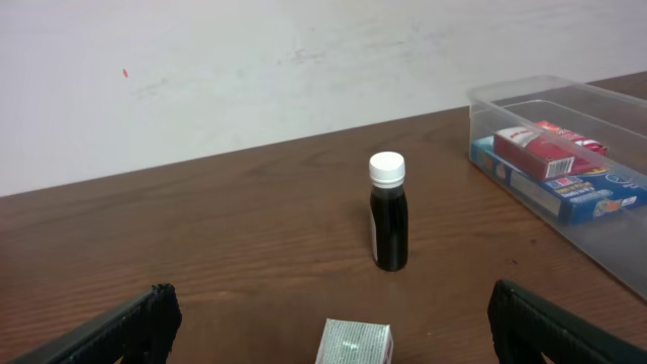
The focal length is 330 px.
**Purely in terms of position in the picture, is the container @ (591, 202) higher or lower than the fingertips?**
higher

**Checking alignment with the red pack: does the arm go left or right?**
right

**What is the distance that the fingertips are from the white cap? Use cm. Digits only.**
19.7

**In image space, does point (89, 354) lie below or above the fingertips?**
below

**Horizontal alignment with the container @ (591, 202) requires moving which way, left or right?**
right

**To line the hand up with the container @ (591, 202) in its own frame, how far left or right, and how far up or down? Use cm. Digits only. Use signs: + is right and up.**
23.3, -6.9

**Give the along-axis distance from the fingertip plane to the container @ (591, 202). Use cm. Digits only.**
17.7

